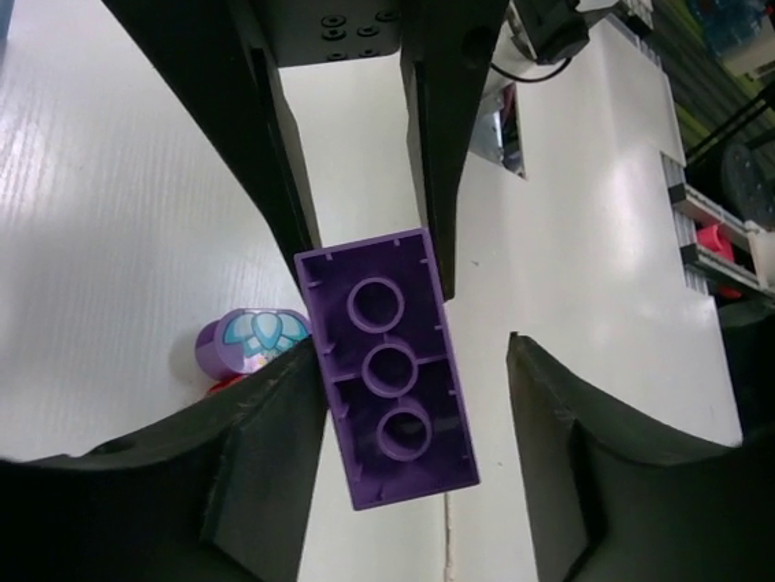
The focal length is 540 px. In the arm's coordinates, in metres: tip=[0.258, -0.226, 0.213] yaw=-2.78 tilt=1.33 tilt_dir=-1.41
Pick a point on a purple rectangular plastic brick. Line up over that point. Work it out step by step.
Purple rectangular plastic brick: at (373, 292)
Spot straight below the gripper: (196, 427)
Gap right in the image ≈ -0.021 m (measured parallel to the ground, though from here the point appears right of the landing spot)
Gap up in the image ≈ 0.009 m
Image right, in the arm's axes = (cos(yaw), sin(yaw)) = (cos(-2.78), sin(-2.78)) = (-0.935, -0.354)
Image up, in the arm's axes = (-sin(yaw), cos(yaw)) = (0.354, -0.935)
Move = gap right * image right + gap up * image up = -0.021 * (-0.935, -0.354) + 0.009 * (0.354, -0.935) = (0.023, -0.001) m
New position = tip + move = (0.258, -0.226) + (0.023, -0.001) = (0.281, -0.227) m
Distance to move = sqrt(0.023^2 + (-0.001)^2) = 0.023 m
Lined up before moving (within 0.02 m)? 0.023 >= 0.02, so no
